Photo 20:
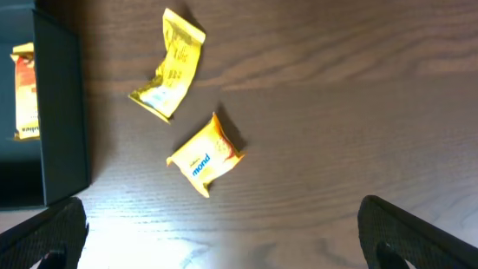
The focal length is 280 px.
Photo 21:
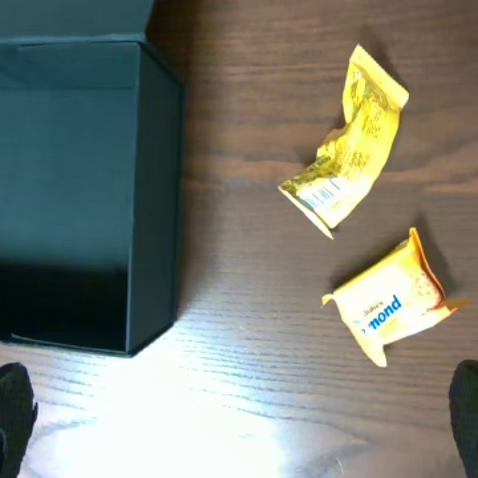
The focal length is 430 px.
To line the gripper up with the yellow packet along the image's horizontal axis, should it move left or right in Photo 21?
right
